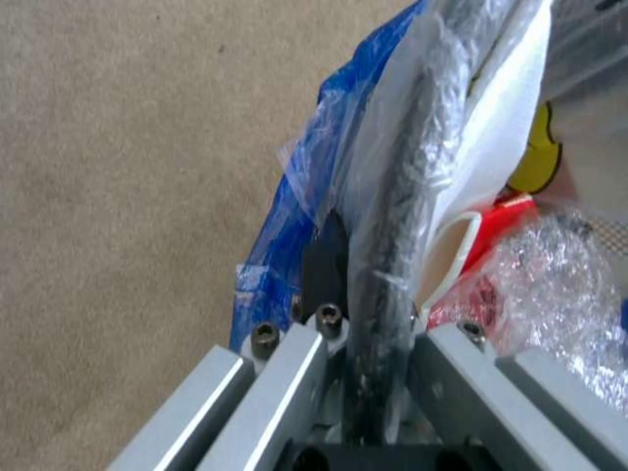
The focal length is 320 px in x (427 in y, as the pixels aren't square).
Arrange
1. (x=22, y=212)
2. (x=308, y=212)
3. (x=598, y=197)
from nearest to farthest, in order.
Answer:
(x=308, y=212), (x=598, y=197), (x=22, y=212)

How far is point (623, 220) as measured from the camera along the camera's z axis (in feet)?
0.61

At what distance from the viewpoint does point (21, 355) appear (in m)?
0.28

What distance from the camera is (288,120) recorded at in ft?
1.49

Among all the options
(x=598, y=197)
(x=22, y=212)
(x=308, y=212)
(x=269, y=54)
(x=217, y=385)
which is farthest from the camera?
(x=269, y=54)

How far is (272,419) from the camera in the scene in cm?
6.6

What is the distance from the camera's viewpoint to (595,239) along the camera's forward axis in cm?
20.3

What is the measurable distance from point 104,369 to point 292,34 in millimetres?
411

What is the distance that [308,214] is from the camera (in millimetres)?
142

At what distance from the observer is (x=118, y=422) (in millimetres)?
303

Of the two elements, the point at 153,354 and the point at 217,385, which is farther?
the point at 153,354

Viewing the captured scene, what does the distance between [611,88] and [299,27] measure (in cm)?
42.7

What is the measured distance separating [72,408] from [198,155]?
23.1 cm

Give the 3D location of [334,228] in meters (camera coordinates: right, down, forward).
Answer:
(0.008, -0.002, 0.127)

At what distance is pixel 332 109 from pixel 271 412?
10.3 centimetres

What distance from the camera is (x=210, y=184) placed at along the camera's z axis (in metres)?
0.39

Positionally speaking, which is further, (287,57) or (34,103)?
(287,57)

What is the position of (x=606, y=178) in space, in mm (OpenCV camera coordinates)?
(166, -23, 179)

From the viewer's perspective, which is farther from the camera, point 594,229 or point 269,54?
point 269,54

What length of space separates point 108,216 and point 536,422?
37.8 cm

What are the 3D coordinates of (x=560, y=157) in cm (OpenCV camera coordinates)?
(14.5, -3.4, 18.6)

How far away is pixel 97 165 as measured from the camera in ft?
1.11

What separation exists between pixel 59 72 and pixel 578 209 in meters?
0.48
